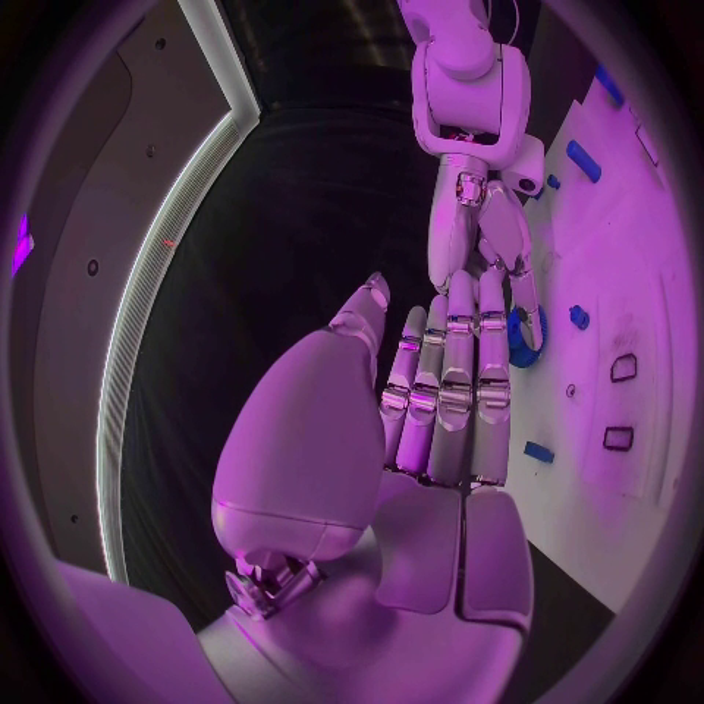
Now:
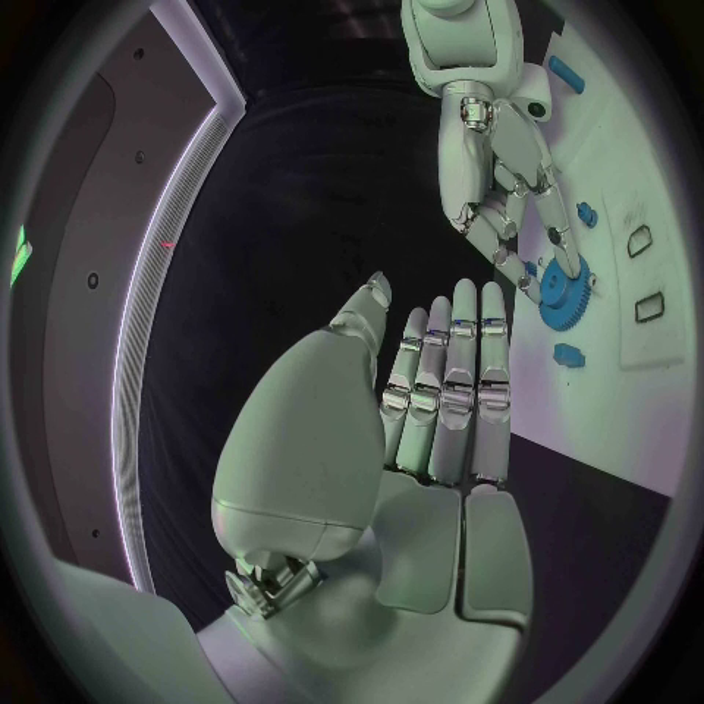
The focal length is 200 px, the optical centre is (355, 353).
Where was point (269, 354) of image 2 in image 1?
[260, 372]
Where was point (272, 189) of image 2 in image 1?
[277, 206]
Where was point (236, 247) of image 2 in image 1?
[237, 258]
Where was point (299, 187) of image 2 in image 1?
[304, 208]
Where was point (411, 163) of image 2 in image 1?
[415, 201]
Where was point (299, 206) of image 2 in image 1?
[303, 228]
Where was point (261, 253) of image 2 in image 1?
[261, 269]
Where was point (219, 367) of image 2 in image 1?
[210, 376]
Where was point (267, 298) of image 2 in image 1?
[263, 316]
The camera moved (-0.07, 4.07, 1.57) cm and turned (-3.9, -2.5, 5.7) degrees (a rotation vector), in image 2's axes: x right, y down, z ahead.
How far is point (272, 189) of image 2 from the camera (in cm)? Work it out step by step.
Same point in image 1: (277, 206)
Lens distortion: too large to triangulate
Depth ≈ 79.2 cm
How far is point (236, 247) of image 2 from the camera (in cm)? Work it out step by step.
Same point in image 1: (237, 258)
Lens distortion: too large to triangulate
Depth ≈ 79.7 cm
